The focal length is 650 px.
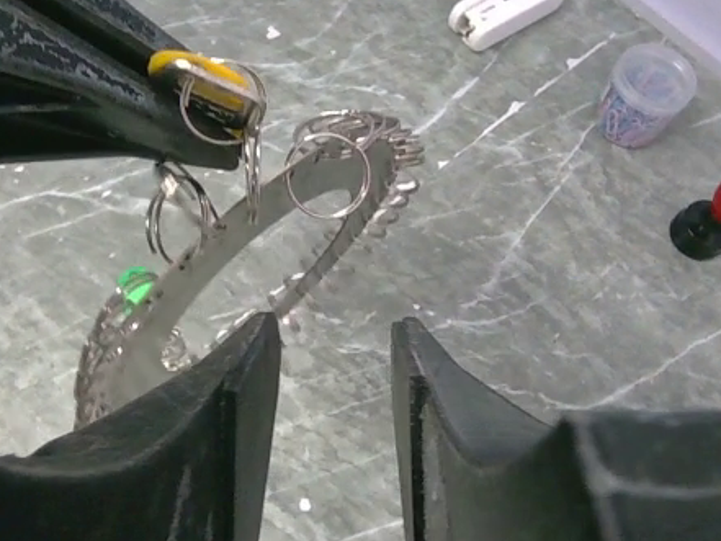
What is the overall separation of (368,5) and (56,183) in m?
0.291

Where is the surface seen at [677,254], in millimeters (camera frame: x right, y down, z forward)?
(234, -12, 471)

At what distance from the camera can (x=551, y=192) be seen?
48.3 cm

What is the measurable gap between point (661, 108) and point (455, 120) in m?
0.150

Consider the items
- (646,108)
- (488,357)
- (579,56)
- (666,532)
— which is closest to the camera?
(666,532)

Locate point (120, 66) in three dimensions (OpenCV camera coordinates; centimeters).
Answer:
(-5.1, -4.3, 13.5)

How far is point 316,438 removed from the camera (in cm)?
40.2

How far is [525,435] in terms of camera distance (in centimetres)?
7.6

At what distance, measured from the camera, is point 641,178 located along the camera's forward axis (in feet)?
1.621

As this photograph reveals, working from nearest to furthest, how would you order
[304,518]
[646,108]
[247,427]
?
[247,427], [304,518], [646,108]

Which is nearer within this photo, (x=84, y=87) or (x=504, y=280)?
(x=84, y=87)

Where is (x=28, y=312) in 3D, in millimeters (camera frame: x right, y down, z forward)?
(-217, 28, 419)

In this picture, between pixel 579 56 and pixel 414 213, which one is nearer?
pixel 414 213

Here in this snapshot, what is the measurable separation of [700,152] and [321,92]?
1.006ft

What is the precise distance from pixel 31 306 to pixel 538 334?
338mm

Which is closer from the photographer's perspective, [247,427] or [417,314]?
[247,427]

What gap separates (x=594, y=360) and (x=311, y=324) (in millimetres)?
192

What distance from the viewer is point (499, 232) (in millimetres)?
467

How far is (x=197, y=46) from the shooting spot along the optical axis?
0.512 meters

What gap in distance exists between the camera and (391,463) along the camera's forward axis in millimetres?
400

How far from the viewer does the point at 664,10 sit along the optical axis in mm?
570

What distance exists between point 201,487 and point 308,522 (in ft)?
1.075

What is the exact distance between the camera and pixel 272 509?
0.385 meters
